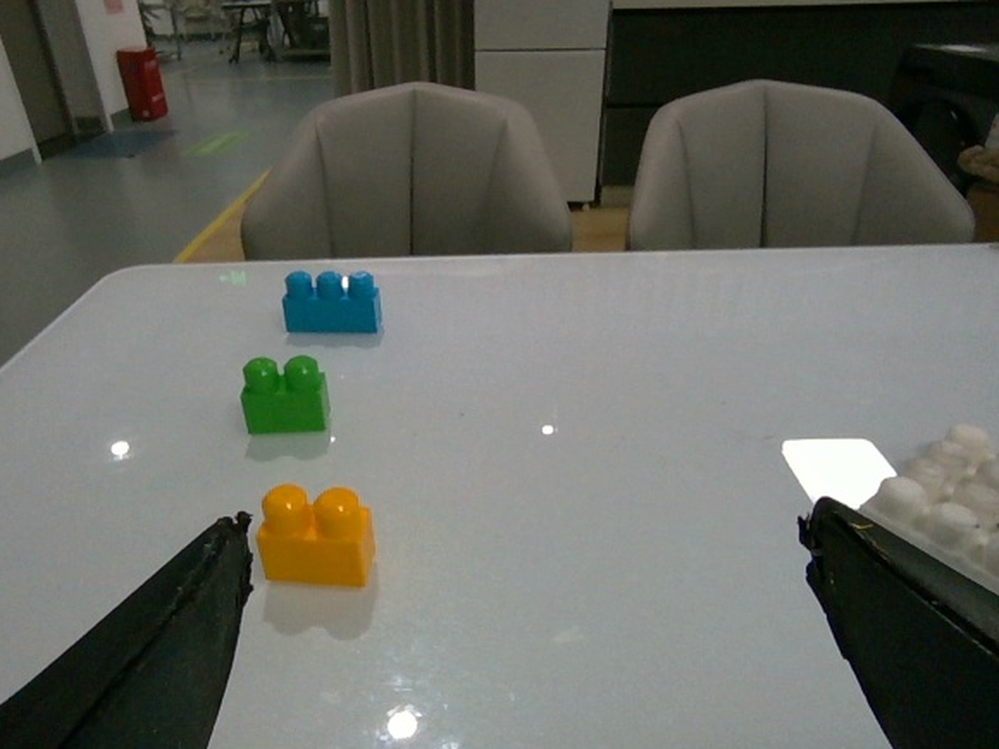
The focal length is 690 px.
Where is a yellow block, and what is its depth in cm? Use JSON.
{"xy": [314, 534], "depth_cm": 39.8}
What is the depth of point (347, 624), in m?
0.395
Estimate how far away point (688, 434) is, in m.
0.543
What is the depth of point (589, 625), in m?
0.389
